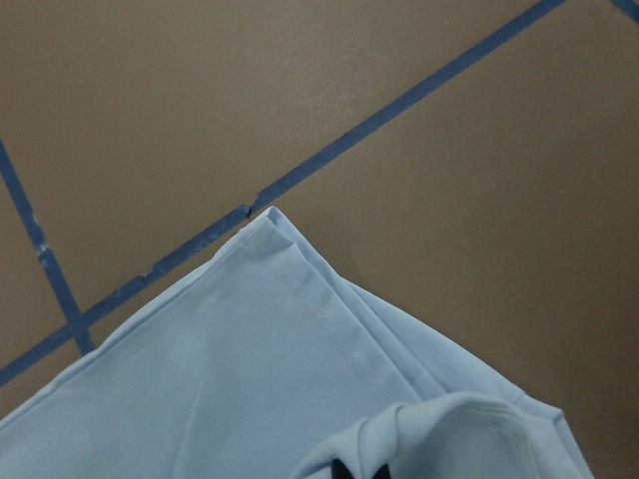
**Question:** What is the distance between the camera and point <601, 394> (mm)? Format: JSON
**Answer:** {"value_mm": 227}

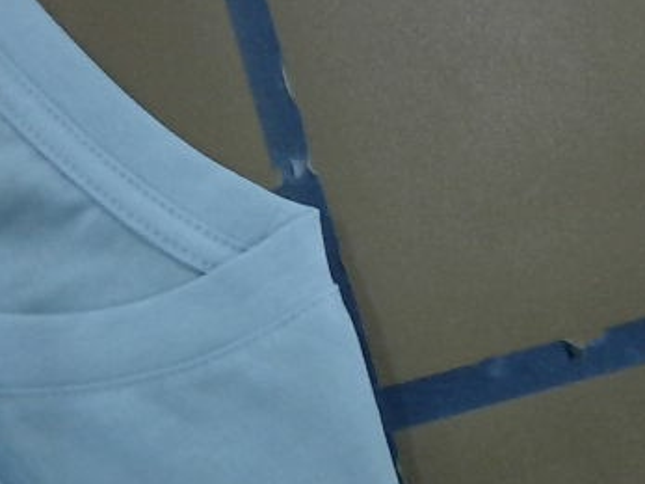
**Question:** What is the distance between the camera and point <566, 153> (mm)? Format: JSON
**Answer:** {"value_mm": 205}

